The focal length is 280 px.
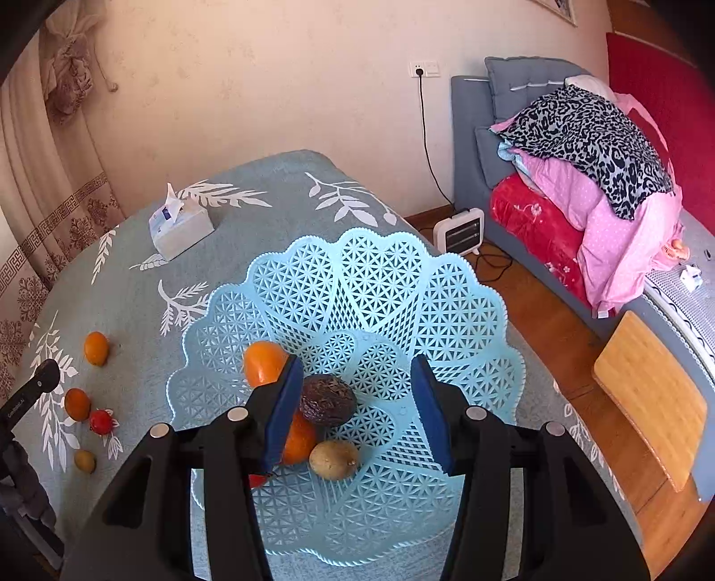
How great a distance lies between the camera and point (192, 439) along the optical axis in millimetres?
69

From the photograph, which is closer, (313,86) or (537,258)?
(313,86)

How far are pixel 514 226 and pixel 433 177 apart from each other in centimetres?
54.8

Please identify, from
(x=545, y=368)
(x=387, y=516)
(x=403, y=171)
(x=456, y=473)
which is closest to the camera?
(x=456, y=473)

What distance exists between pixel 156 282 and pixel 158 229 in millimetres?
82

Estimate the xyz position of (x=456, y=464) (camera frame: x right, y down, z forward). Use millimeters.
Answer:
(29, 48, 62)

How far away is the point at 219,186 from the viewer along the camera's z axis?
1.564ft

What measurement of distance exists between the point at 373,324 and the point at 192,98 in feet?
3.828

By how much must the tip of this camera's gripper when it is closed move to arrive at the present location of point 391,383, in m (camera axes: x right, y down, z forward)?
(0.024, 0.025, 0.050)

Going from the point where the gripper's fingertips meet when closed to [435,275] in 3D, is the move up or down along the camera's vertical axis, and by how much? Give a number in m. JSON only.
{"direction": "up", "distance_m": 0.048}

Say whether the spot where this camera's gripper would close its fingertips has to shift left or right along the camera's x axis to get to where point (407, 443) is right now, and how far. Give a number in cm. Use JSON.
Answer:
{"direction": "right", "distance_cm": 3.2}

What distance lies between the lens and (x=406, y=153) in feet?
4.185

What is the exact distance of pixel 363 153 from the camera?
1.199 meters

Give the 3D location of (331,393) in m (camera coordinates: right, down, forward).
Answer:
(-0.013, 0.058, 0.152)

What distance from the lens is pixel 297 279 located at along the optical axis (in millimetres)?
224

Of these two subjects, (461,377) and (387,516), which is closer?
(387,516)

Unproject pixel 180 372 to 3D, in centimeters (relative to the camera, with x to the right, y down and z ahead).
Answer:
(-12.1, 5.5, 15.9)

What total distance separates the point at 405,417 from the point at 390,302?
8.7cm

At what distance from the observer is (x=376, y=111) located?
108.0cm

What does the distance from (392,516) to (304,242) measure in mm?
198

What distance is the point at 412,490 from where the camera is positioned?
0.115 m

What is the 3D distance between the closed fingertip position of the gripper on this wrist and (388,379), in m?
0.061

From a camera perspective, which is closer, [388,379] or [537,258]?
[388,379]

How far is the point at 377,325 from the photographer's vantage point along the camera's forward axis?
212mm

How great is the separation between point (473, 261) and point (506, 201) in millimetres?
357

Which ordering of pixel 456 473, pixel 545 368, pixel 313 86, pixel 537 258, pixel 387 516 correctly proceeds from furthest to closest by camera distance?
pixel 537 258, pixel 313 86, pixel 545 368, pixel 387 516, pixel 456 473

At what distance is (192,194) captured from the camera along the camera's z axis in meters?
0.466
